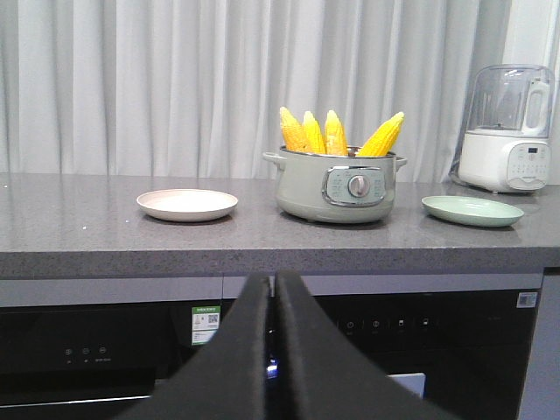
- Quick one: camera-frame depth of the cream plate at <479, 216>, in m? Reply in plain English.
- The cream plate at <479, 216> sits about 0.846m away.
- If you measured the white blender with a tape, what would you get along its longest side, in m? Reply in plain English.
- 0.367m.
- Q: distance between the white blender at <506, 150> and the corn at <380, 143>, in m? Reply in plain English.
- Approximately 0.533m.
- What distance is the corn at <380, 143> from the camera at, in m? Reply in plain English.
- I'd say 0.878m.
